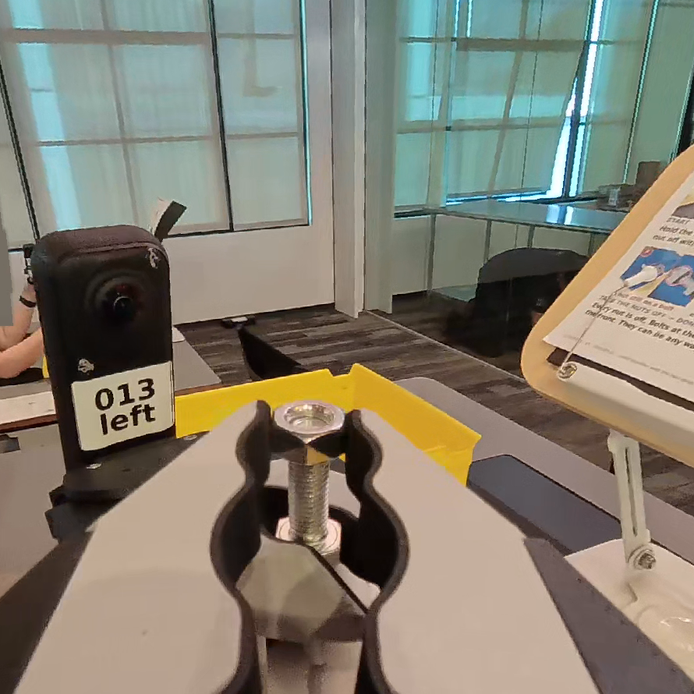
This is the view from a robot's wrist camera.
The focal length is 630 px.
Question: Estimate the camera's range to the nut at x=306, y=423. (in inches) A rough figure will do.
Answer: Estimated at 6 inches.

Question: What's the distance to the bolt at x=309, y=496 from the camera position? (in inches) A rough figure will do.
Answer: 6 inches from the camera.

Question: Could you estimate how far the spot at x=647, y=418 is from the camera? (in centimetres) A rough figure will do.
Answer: I'd say 36 centimetres.

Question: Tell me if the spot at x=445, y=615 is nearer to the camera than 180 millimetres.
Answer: yes

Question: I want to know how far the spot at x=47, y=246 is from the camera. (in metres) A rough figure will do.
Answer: 0.21 metres or so.

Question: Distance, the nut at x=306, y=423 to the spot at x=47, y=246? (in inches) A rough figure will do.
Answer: Looks like 5 inches.

